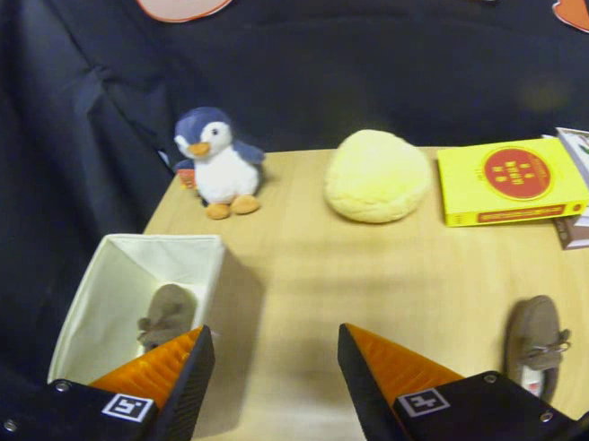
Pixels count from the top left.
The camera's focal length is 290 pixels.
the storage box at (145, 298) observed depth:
41.8cm.
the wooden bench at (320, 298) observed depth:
42.0cm.
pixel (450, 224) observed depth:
43.6cm.
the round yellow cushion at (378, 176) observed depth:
41.2cm.
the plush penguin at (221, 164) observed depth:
49.8cm.
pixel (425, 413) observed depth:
6.2cm.
